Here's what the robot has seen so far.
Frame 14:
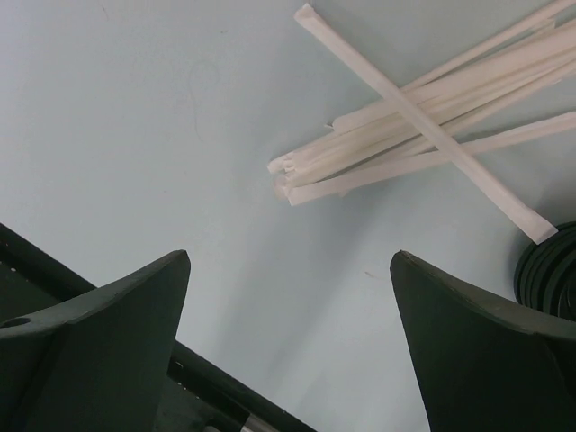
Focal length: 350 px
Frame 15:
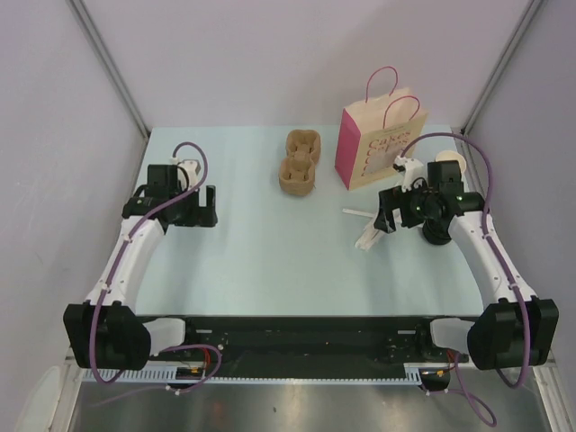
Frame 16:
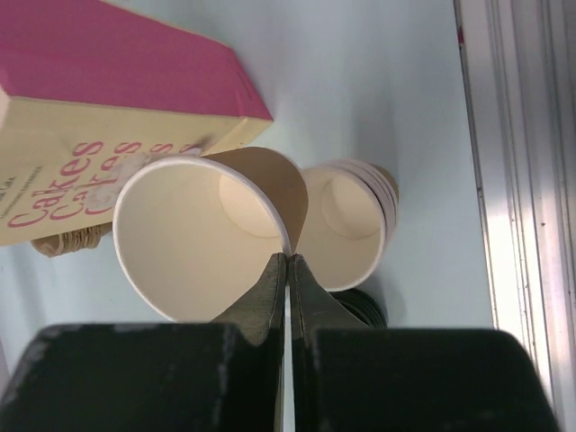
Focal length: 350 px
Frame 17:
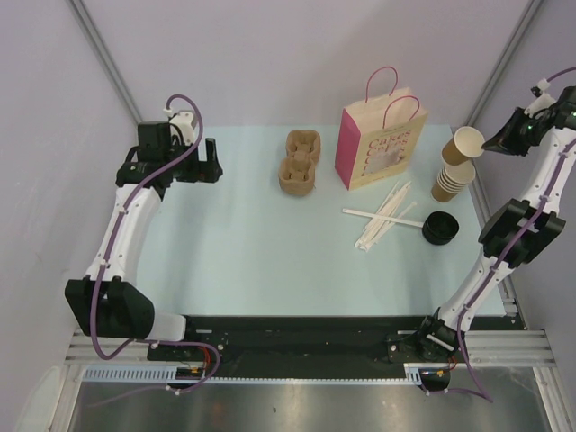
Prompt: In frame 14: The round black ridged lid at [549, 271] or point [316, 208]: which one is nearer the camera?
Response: the round black ridged lid at [549, 271]

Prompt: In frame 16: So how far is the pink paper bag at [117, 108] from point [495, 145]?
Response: 31 centimetres or so.

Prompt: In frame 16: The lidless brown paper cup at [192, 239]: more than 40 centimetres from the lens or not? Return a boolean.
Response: false

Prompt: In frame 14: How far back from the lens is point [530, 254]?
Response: It's 25 centimetres away.

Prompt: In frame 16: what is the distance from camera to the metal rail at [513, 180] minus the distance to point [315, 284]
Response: My estimate is 21 centimetres.

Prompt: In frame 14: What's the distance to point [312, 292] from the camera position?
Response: It's about 31 centimetres away.

